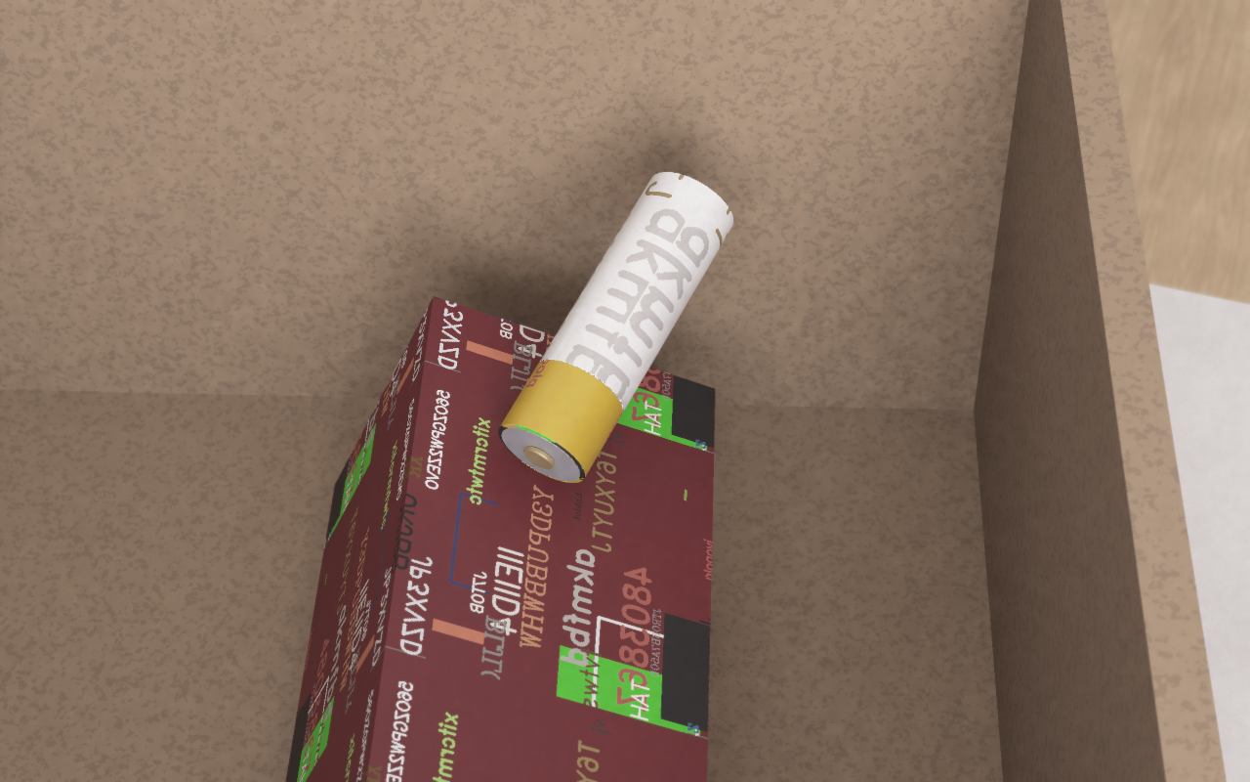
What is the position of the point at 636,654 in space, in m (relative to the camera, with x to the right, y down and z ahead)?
(0.002, 0.054, 0.494)

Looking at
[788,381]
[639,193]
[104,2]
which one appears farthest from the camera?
[788,381]

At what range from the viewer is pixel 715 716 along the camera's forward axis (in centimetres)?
57.0

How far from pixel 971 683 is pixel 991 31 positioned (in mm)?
155

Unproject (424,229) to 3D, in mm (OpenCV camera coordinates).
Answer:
(-50, -40, 598)

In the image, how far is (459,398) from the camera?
1.704ft

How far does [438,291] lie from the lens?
61.4 centimetres

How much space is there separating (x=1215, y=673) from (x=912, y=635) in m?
0.07

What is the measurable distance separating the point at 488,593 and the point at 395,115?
0.14 metres

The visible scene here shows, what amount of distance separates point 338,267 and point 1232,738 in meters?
0.25

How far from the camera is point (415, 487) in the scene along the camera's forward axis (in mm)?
498

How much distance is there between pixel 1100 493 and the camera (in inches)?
16.73

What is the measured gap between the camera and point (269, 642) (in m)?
0.59

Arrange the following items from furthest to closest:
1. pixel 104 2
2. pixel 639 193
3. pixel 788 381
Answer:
pixel 788 381, pixel 639 193, pixel 104 2

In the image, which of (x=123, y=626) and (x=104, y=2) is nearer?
(x=104, y=2)

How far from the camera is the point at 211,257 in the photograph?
0.61 meters

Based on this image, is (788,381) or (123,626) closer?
(123,626)

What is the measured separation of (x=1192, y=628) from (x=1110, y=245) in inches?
3.46

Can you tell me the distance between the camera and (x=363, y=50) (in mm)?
557

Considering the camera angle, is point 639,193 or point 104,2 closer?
point 104,2

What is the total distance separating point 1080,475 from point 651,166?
16.9 centimetres

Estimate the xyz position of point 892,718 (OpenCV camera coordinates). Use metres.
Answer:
(0.064, 0.078, 0.569)

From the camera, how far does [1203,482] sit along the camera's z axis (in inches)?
24.52
